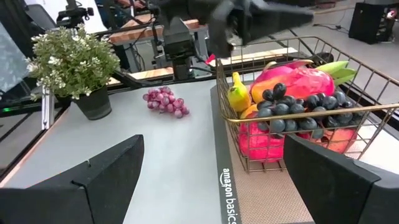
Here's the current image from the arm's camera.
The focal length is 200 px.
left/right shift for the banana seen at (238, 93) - 5.6 centimeters right.
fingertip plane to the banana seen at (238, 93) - 23.1 centimeters.
